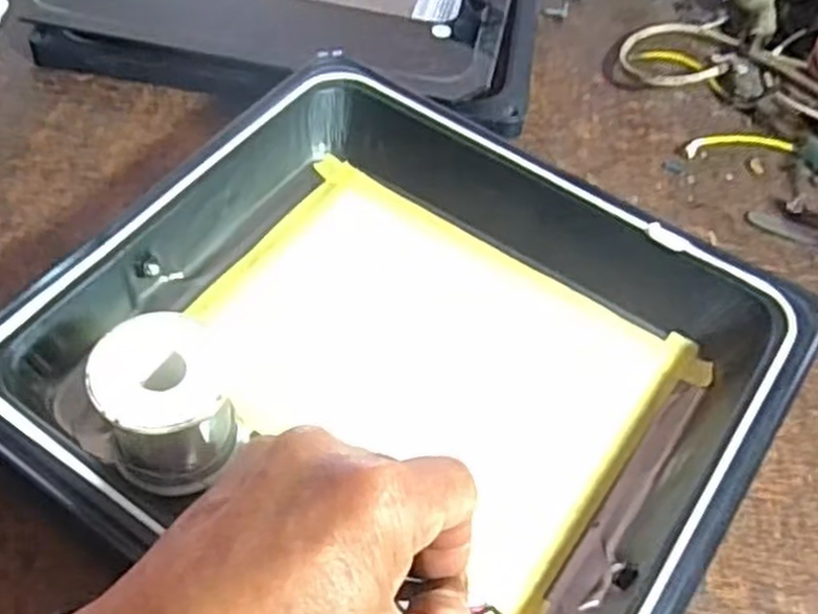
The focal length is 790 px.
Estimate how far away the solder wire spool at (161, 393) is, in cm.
29.9
